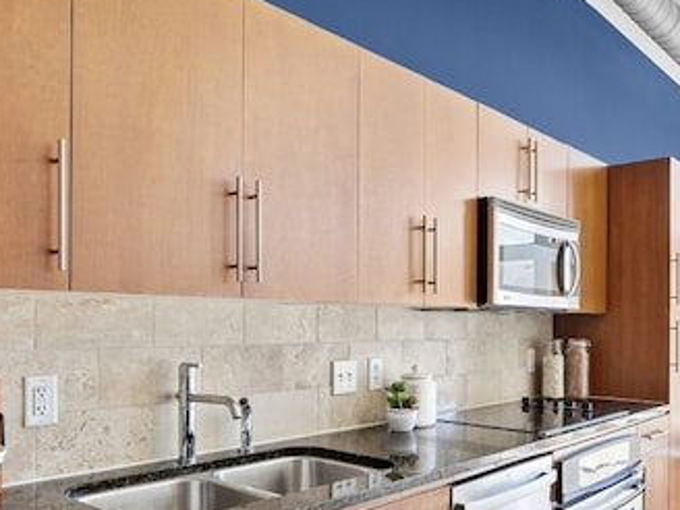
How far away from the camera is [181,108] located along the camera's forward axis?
65.2 inches

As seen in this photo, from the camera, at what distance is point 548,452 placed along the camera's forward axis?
7.59 feet

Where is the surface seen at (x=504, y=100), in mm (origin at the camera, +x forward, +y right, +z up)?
(3492, 829, 761)

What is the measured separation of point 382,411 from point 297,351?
52 cm

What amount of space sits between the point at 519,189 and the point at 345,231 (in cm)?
112

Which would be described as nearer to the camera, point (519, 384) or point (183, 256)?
point (183, 256)

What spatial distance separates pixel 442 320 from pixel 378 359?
47 centimetres

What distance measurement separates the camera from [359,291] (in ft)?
6.83

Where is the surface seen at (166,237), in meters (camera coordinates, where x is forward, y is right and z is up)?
(1.60, -0.39, 0.03)

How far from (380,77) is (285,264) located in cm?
75

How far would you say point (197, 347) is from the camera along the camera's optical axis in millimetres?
2062

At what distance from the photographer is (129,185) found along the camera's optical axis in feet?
5.06

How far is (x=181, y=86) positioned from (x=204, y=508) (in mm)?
1103

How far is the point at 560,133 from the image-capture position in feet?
12.9

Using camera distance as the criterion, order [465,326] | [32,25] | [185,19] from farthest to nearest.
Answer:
[465,326] > [185,19] > [32,25]

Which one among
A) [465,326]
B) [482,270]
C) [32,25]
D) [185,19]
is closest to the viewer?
[32,25]

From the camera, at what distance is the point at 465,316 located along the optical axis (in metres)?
3.14

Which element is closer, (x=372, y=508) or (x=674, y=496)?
(x=372, y=508)

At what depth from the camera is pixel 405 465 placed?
6.24 ft

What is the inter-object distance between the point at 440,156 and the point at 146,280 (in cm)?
126

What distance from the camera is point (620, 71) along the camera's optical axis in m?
4.66

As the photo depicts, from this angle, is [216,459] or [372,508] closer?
[372,508]

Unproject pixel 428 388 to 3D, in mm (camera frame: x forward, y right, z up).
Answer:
(2613, 344, -520)
